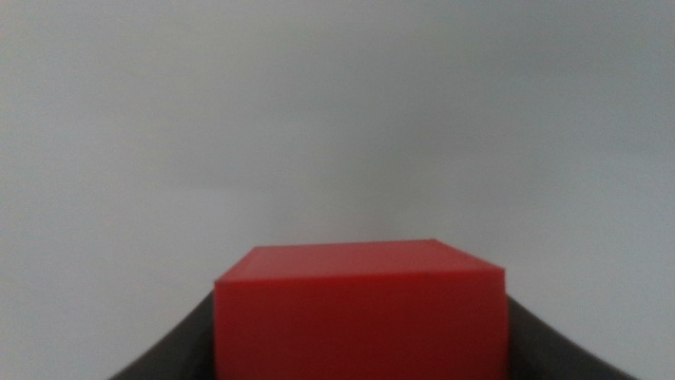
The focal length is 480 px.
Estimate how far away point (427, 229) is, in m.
0.19
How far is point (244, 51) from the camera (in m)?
0.18
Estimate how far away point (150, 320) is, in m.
0.17
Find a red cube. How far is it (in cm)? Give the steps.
Location: (378, 310)
Edge pixels: (214, 309), (506, 309)
Size in the image = 506 − 214 = 292 px
Physical size ≈ 5.7 cm
Depth = focal length × physical size ÷ size in the image = 480 × 5.7 ÷ 292 = 9.4 cm
